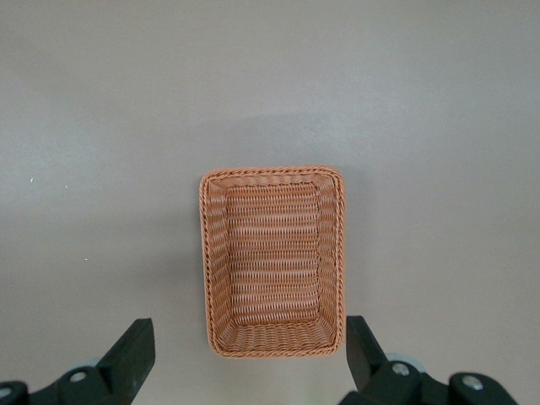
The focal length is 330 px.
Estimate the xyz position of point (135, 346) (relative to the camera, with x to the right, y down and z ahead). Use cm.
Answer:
(-5.4, 5.6, 12.8)

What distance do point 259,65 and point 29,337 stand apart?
0.701 meters

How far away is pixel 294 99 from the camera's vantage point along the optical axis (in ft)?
1.915

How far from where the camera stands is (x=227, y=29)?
570 millimetres

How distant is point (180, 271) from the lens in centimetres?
62.7

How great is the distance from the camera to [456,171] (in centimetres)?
59.3

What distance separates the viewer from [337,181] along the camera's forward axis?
0.543m

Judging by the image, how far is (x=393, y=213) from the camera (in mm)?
606

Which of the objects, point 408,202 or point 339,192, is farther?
point 408,202

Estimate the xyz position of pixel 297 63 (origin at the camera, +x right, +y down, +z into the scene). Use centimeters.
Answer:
(4.5, -24.8, 57.5)

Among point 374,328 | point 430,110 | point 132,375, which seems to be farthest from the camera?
point 374,328

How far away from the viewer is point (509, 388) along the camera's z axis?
64.3 centimetres

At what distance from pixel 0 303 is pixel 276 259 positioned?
56.2cm

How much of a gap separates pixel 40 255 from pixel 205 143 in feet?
1.299

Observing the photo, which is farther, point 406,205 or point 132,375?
point 406,205

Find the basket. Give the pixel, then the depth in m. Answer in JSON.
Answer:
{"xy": [249, 337], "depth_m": 0.604}

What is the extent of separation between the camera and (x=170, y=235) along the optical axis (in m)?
0.619

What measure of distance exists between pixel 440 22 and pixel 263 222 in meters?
0.468
